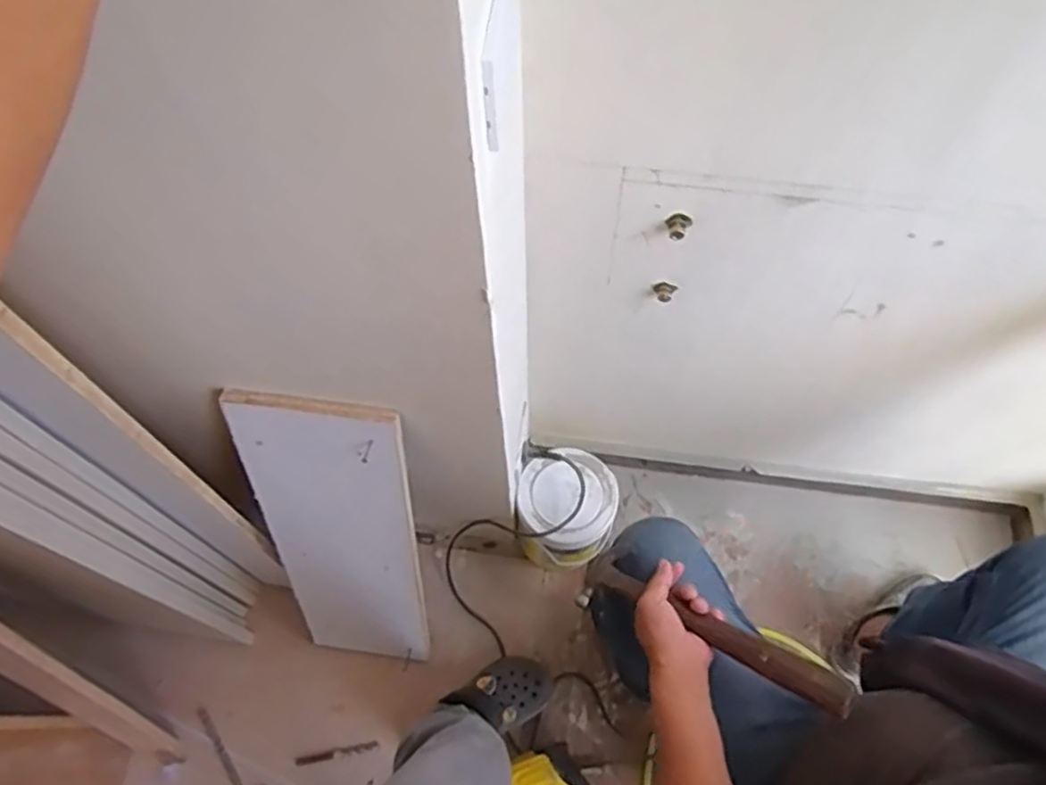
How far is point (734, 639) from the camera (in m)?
0.781
